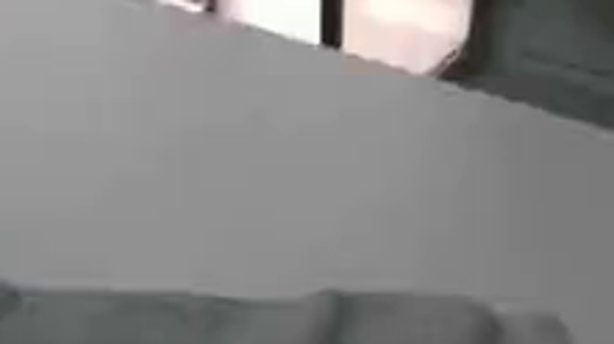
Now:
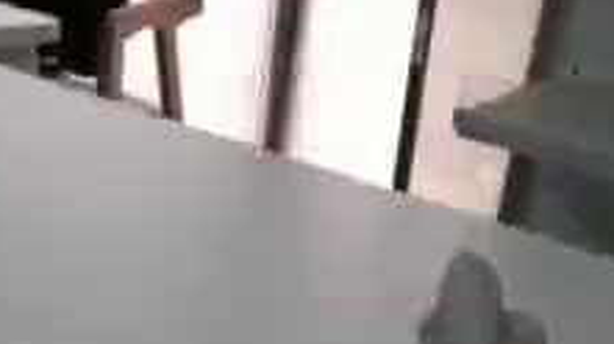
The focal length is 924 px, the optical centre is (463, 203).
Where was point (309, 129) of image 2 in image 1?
out of view
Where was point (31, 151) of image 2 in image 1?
out of view
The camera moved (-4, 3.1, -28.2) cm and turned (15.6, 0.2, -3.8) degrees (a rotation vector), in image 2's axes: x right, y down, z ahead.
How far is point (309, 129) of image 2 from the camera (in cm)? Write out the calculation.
Same point in image 1: out of view, so can't triangulate
Estimated depth ≈ 206.4 cm
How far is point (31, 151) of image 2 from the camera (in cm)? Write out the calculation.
Same point in image 1: out of view, so can't triangulate
Estimated depth ≈ 63.5 cm
